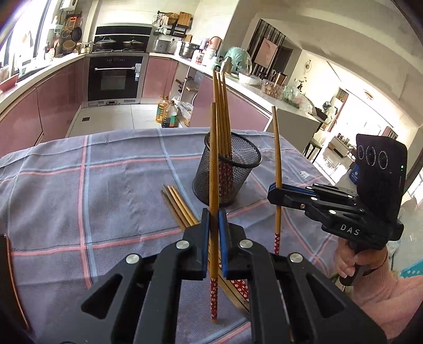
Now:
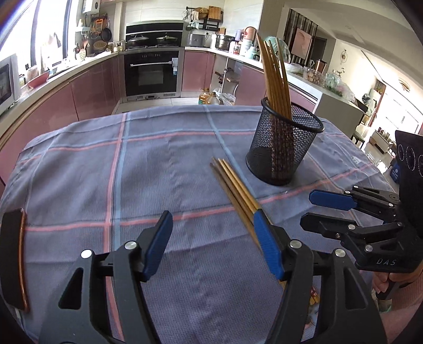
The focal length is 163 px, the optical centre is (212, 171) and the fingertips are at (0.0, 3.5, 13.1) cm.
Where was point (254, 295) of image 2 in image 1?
[202, 295]
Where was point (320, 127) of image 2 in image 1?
[257, 161]
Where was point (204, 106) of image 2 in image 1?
[157, 130]
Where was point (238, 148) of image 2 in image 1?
[186, 173]
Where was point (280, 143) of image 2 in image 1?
[220, 176]
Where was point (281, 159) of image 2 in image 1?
[222, 187]
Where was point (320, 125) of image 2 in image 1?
[257, 158]
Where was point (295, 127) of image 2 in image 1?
[232, 164]
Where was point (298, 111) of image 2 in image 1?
[240, 143]
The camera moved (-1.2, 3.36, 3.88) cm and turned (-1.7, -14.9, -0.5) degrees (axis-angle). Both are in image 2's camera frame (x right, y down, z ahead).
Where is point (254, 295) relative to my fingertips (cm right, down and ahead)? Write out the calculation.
Match in image 1: (202, 295)
Lens distortion: too large to triangulate
Depth ≈ 11.4 cm
Right of the camera ≈ 3.8 cm
Down from the camera ≈ 11.4 cm
Offset = (right, down, depth) − fingertips = (3.8, 11.4, 11.4) − (0.0, 3.5, 13.1) = (3.8, 7.9, -1.7) cm
Would closing now pinch that exact spot? no
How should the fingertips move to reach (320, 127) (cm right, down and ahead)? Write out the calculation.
Match in image 1: (257, 161)
Lens distortion: too large to triangulate
Depth ≈ 16.4 cm
Right of the camera ≈ 13.2 cm
Down from the camera ≈ -5.3 cm
Offset = (right, down, depth) − fingertips = (13.2, -5.3, 16.4) − (0.0, 3.5, 13.1) = (13.2, -8.8, 3.3) cm
Would closing now pinch that exact spot? no
